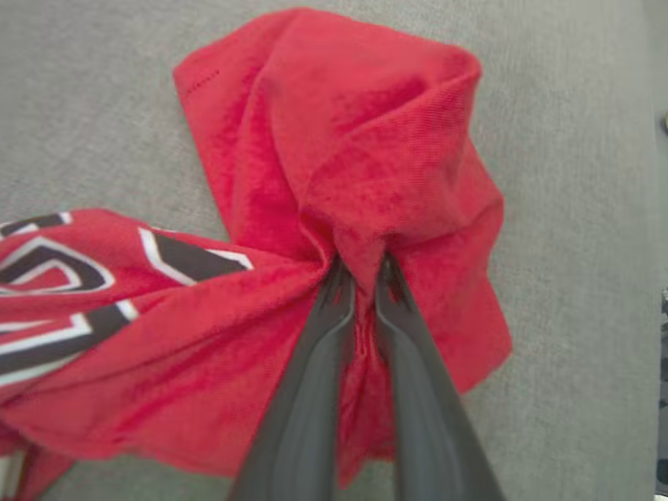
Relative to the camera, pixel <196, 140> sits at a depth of 13.9 cm.
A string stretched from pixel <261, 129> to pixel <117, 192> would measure 6.1 cm.
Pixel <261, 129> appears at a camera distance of 13.1 cm.
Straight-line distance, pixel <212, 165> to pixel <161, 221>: 2.9 cm.
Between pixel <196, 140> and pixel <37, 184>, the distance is 6.2 cm.
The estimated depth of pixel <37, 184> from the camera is 13.1 cm.
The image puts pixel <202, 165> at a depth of 13.8 cm.
